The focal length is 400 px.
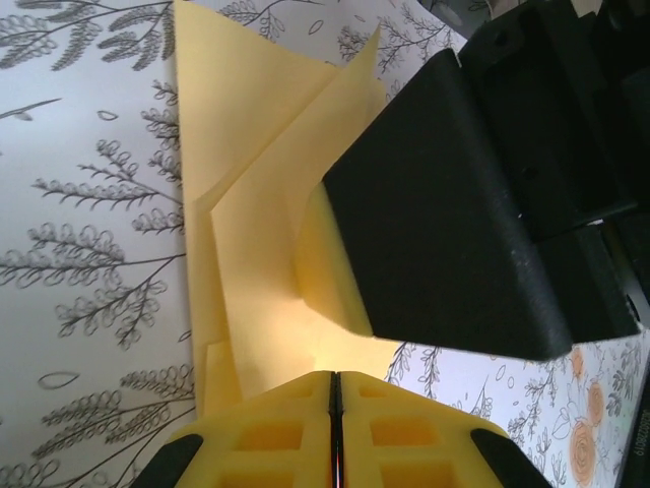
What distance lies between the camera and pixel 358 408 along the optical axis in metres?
0.071

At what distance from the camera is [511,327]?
68 millimetres

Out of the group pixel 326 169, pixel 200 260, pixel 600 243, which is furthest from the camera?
pixel 326 169

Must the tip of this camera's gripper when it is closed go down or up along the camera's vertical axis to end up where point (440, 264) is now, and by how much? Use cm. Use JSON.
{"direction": "up", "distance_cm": 3.1}

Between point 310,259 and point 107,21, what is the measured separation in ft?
0.272

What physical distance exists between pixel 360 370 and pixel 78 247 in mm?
96

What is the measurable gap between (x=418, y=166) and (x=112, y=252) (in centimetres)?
7.6

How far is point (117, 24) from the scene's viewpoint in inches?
4.14

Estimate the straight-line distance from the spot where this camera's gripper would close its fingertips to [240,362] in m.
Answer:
0.033

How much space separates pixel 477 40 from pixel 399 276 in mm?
49

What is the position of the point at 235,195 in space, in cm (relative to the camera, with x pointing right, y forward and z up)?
(-2.8, 11.9, 1.5)

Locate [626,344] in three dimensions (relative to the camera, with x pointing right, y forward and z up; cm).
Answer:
(25.2, 33.1, -8.4)

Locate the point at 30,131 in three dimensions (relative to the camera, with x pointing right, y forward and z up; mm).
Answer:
(-68, 90, 26)

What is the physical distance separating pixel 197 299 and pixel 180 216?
2.3cm

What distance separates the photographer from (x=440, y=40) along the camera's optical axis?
208 millimetres

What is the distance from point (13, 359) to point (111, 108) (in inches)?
2.49

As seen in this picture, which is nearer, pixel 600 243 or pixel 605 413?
pixel 600 243

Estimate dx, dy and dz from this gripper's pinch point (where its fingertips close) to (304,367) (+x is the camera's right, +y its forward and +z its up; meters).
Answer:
(-0.010, 0.033, -0.005)

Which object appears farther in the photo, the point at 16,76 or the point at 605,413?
the point at 605,413

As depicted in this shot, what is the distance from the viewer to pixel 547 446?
0.727 ft

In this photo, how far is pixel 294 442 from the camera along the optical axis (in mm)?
70

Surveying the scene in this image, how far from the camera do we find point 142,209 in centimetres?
10.3

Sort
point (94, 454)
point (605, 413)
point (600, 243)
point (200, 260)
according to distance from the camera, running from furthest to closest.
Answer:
1. point (605, 413)
2. point (200, 260)
3. point (94, 454)
4. point (600, 243)

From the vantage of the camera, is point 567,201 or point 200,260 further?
point 200,260

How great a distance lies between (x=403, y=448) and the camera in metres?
0.059

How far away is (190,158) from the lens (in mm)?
113

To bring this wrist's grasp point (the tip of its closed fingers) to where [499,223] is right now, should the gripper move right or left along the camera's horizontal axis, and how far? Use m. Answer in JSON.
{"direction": "right", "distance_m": 0.028}
